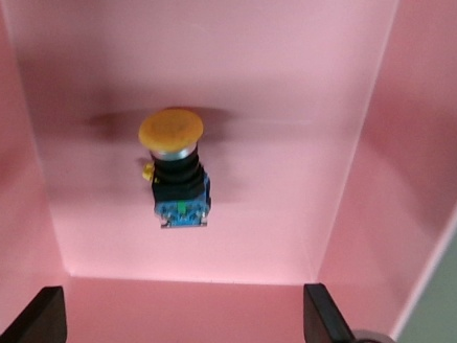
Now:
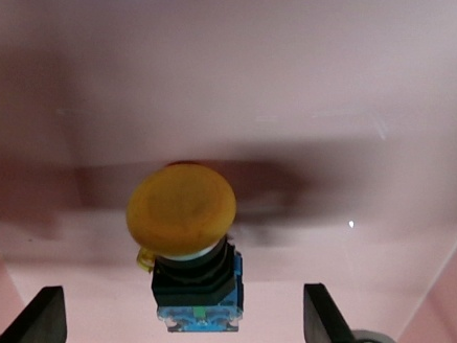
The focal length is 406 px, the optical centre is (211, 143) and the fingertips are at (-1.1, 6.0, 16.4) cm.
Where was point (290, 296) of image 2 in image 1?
[245, 215]
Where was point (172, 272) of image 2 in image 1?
[164, 172]
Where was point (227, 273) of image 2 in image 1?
[199, 178]
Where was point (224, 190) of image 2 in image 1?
[197, 119]
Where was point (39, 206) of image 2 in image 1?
[76, 143]
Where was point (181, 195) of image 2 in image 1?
[172, 121]
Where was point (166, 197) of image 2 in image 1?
[163, 123]
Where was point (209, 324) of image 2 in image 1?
[188, 220]
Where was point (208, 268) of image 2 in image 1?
[187, 170]
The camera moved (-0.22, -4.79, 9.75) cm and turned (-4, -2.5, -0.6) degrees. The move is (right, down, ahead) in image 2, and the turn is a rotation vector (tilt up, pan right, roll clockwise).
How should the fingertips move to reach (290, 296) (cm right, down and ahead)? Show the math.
Same point in image 1: (245, 215)
Lens distortion: small
Without the rotation = (245, 215) rotated by (4, 2.5, 0.6) degrees = (262, 187)
Disparity in y = 187 - 296 = -109 px
Pixels from centre = 187 - 143 = 44 px
Depth = (focal length * move down - pixels from centre * move ahead) / disparity = (406 * (-4.79) - 44 * 9.75) / (-109) = (-1944.74 - 429) / (-109) = -2373.74 / (-109) = 21.8 cm
Right of the camera = (x - centre x) * depth / focal length = (290 - 211) * 21.8 / 406 = 4.2 cm
Down from the camera = (y - centre y) * depth / focal length = (296 - 143) * 21.8 / 406 = 8.2 cm
Offset = (right, down, depth) - fingertips = (4.2, 8.2, 21.8) - (-1.1, 6.0, 16.4) = (5.3, 2.2, 5.4) cm
Between the fingers? no
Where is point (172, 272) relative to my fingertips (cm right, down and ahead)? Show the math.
Same point in image 1: (164, 172)
Lens distortion: small
Without the rotation = (164, 172) rotated by (4, 2.5, 0.6) degrees = (182, 143)
Disparity in y = 143 - 272 = -129 px
Pixels from centre = 143 - 143 = 0 px
Depth = (focal length * move down - pixels from centre * move ahead) / disparity = (406 * (-4.79) - 0 * 9.75) / (-129) = (-1944.74 - 0) / (-129) = -1944.74 / (-129) = 15.1 cm
Right of the camera = (x - centre x) * depth / focal length = (172 - 211) * 15.1 / 406 = -1.5 cm
Down from the camera = (y - centre y) * depth / focal length = (272 - 143) * 15.1 / 406 = 4.8 cm
Offset = (right, down, depth) - fingertips = (-1.5, 4.8, 15.1) - (-1.1, 6.0, 16.4) = (-0.4, -1.2, -1.3) cm
Between the fingers? maybe
